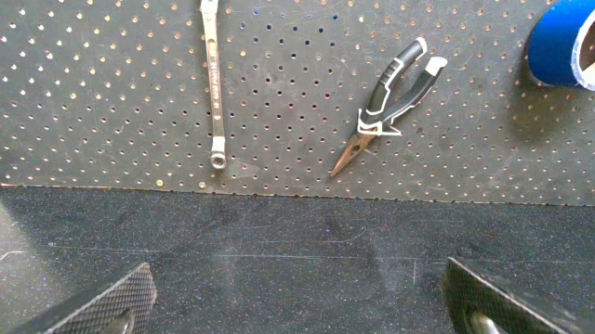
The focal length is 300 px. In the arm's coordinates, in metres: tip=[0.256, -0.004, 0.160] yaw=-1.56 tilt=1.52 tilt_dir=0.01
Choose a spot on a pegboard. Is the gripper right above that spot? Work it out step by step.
Pegboard: at (112, 111)
Going straight down, the gripper lands: below the picture
Error right in the picture: about -0.203 m
Error up in the picture: about 0.248 m
Picture right, in the arm's axes = (cos(yaw), sin(yaw)) = (cos(-1.56), sin(-1.56)) = (0.011, -1.000)
Picture up, in the arm's axes = (-sin(yaw), cos(yaw)) = (1.000, 0.011)
Move = error right * picture right + error up * picture up = -0.203 * (0.011, -1.000) + 0.248 * (1.000, 0.011) = (0.246, 0.206) m
New position = tip + move = (0.256, -0.004) + (0.246, 0.206) = (0.502, 0.202) m
Length of the move = sqrt(0.246^2 + 0.206^2) = 0.321 m
Lined up (within 0.02 m)? 0.321 >= 0.02, so no
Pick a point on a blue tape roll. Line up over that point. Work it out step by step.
Blue tape roll: at (558, 46)
Going straight down, the gripper lands: below the picture
Error right in the picture: about 0.240 m
Error up in the picture: about 0.239 m
Picture right, in the arm's axes = (cos(yaw), sin(yaw)) = (cos(-1.56), sin(-1.56)) = (0.011, -1.000)
Picture up, in the arm's axes = (-sin(yaw), cos(yaw)) = (1.000, 0.011)
Move = error right * picture right + error up * picture up = 0.240 * (0.011, -1.000) + 0.239 * (1.000, 0.011) = (0.242, -0.237) m
New position = tip + move = (0.256, -0.004) + (0.242, -0.237) = (0.498, -0.241) m
Length of the move = sqrt(0.242^2 + (-0.237)^2) = 0.339 m
Lined up to begin with (within 0.02 m)? 0.339 >= 0.02, so no
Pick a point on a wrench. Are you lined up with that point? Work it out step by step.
Wrench: at (212, 84)
Going straight down, the gripper lands: below the picture
Error right in the picture: about -0.090 m
Error up in the picture: about 0.247 m
Picture right, in the arm's axes = (cos(yaw), sin(yaw)) = (cos(-1.56), sin(-1.56)) = (0.011, -1.000)
Picture up, in the arm's axes = (-sin(yaw), cos(yaw)) = (1.000, 0.011)
Move = error right * picture right + error up * picture up = -0.090 * (0.011, -1.000) + 0.247 * (1.000, 0.011) = (0.246, 0.093) m
New position = tip + move = (0.256, -0.004) + (0.246, 0.093) = (0.502, 0.089) m
Length of the move = sqrt(0.246^2 + 0.093^2) = 0.263 m
Lined up (within 0.02 m)? 0.263 >= 0.02, so no
